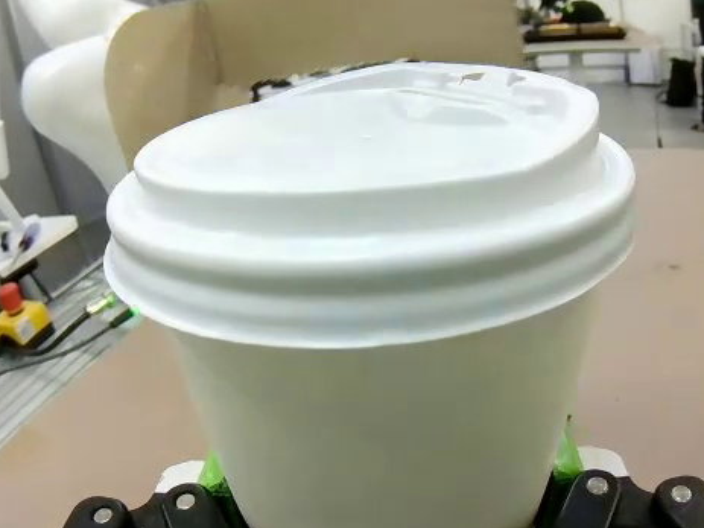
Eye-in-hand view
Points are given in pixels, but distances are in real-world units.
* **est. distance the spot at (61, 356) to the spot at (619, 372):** 693 millimeters.
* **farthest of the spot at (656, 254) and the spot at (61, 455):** The spot at (656, 254).
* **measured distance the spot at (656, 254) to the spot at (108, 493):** 424 millimeters.
